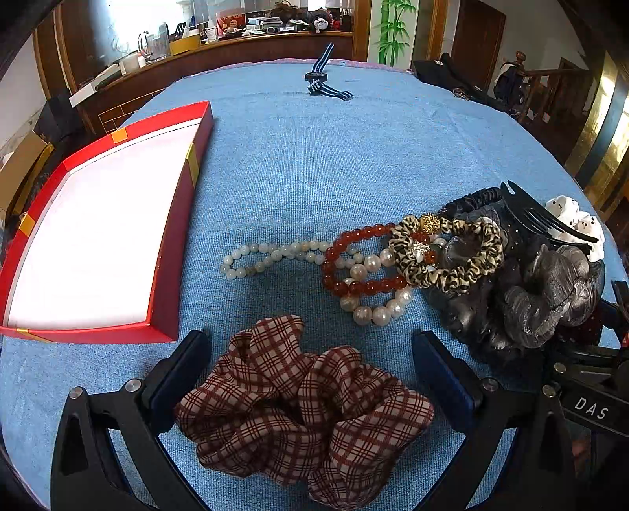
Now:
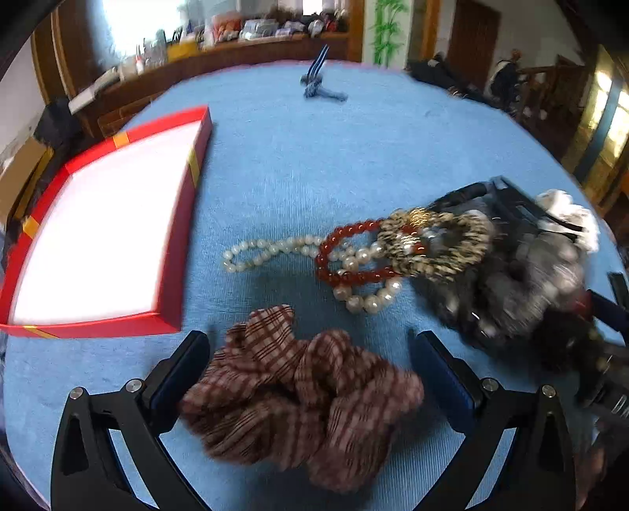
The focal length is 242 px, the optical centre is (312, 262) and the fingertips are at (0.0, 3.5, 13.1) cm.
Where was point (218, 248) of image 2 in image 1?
[217, 252]
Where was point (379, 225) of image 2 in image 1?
[389, 231]
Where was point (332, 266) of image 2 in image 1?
[339, 274]
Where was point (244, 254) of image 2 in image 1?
[245, 260]
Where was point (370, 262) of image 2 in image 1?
[379, 270]
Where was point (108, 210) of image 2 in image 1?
[102, 208]
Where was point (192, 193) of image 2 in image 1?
[191, 193]
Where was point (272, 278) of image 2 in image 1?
[274, 285]
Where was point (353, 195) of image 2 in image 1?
[358, 198]
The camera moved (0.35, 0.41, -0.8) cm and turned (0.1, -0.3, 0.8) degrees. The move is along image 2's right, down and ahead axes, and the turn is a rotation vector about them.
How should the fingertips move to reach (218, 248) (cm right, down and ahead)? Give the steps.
In image 1: (217, 252)
Lens distortion: small
Without the rotation = (217, 252) rotated by (-0.1, 0.3, -0.8) degrees = (218, 254)
Parallax in y = 254 - 248 = 6 px, too small to triangulate
Depth by eye ~ 14.9 cm
Right of the camera ~ -6.1 cm
Down from the camera ~ -0.9 cm
Offset = (right, down, depth) - fingertips = (-6.1, -0.9, 14.9) - (0.0, 3.5, 13.1) = (-6.1, -4.4, 1.8) cm
Between the fingers? no
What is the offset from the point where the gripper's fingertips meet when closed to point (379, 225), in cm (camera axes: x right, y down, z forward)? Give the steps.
In image 1: (389, 231)
Lens distortion: small
Without the rotation = (389, 231) rotated by (-0.1, 0.3, -0.8) degrees = (390, 230)
Parallax in x = 390 - 379 = 11 px
Pixels from centre = 390 - 312 = 78 px
Depth = (focal length * move right - pixels from centre * move ahead) / parallax = (242 * 0.35 - 78 * (-0.8)) / 11 = (84.7 - (-62.4)) / 11 = 147.1 / 11 = 13.4 cm
Right of the camera = (x - centre x) * depth / focal length = (379 - 312) * 13.4 / 242 = 3.7 cm
Down from the camera = (y - centre y) * depth / focal length = (225 - 262) * 13.4 / 242 = -2.0 cm
Offset = (right, down, depth) - fingertips = (3.7, -2.0, 13.4) - (0.0, 3.5, 13.1) = (3.7, -5.5, 0.3) cm
Between the fingers? no
